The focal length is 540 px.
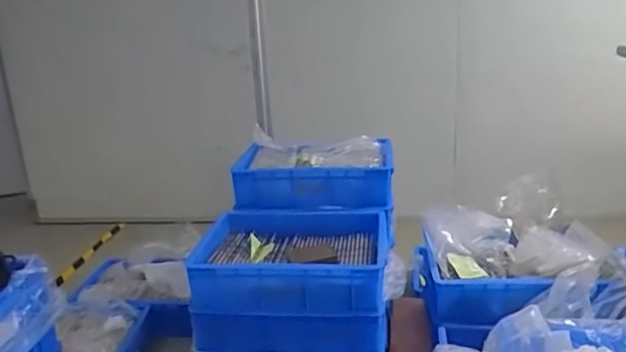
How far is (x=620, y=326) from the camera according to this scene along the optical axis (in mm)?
842

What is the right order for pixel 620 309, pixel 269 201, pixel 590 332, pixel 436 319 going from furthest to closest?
pixel 269 201 > pixel 436 319 > pixel 620 309 > pixel 590 332

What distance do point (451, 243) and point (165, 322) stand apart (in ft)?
2.879

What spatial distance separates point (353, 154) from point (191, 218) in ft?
4.004

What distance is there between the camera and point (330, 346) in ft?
3.692

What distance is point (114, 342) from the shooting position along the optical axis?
1445 mm

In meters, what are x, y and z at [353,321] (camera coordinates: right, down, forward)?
(0.082, 0.291, 1.088)

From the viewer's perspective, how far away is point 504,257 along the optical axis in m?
1.219

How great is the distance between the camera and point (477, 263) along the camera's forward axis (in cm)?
121.3

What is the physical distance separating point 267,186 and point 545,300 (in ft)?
2.281

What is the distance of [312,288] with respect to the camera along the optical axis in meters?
1.086

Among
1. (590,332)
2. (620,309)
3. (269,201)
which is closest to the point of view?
(590,332)

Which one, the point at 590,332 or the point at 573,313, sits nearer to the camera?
the point at 590,332

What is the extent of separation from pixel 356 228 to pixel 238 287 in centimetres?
32.3

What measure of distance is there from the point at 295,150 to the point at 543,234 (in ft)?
2.278

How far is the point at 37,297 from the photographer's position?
1.148 m

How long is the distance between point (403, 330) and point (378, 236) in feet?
1.205

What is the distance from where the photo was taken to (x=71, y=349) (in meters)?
1.411

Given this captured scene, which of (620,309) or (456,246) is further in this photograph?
(456,246)

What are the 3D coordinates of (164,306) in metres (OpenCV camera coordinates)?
(-0.450, 0.394, 1.639)

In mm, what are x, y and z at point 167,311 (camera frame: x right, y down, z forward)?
(-439, 409, 1630)

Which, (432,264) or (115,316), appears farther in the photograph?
(115,316)

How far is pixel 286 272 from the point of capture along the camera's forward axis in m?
1.103
